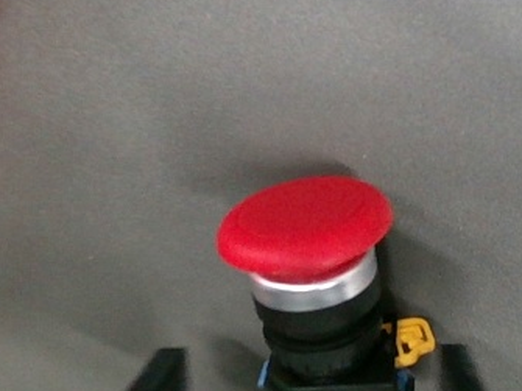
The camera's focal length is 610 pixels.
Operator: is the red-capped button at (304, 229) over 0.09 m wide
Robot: no
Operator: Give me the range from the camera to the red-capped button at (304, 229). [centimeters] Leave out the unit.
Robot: 12.1
